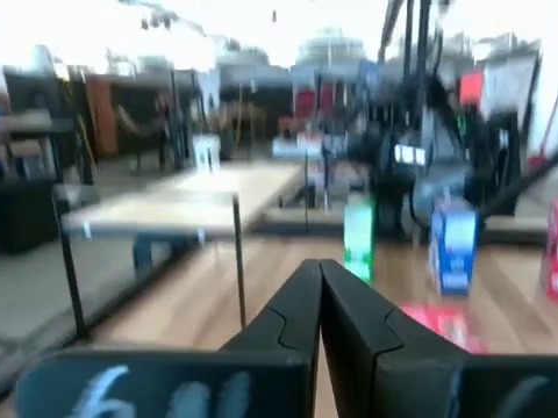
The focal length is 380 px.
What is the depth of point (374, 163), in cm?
58.2
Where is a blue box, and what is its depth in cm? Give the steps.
Location: (455, 221)
Opposite edges: (448, 293), (457, 199)
Size in the image = √((457 − 448)² + (293 − 199)²) = 94 px
Physical size ≈ 13.8 cm
Distance from the camera = focal length × physical size / size in the image = 380 × 13.8 / 94 = 55.8 cm
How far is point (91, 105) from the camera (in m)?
3.942
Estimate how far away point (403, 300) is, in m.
0.525
